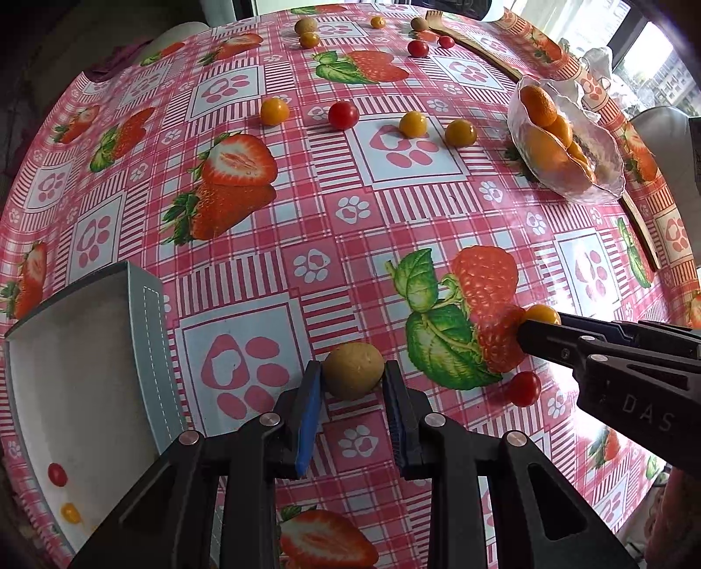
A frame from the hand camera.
Which way sideways should the orange berry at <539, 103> move so that it sits halfway across the photo horizontally?
A. right
B. left
Answer: B
In the picture, would the orange berry be moved right or left to get to the round tan fruit at <354, 368>?
A. right
B. left
Answer: B
Assess: is the round tan fruit at <354, 368> narrow enough for a finger spread of 0.48 inches?
A. No
B. Yes
Answer: A
Which way, up or down in the image, would the round tan fruit at <354, 368> have to slide to end up at the orange berry?
A. down
B. up
Answer: B
